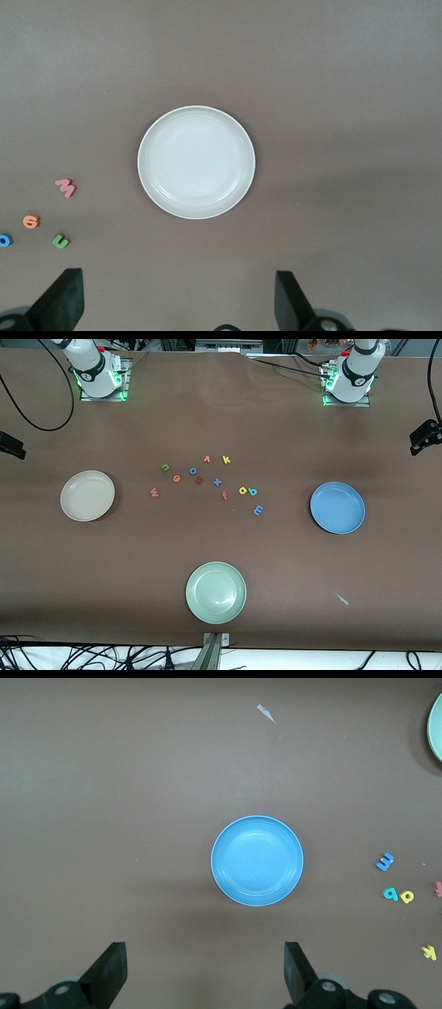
(1) How far to go forward till I'm level with the beige plate seen at column 197, row 162?
Solution: 411 millimetres more.
(2) left/right + up/down from the gripper's centerline to the beige plate seen at column 197, row 162
Solution: Just 3 millimetres right and 8 millimetres up.
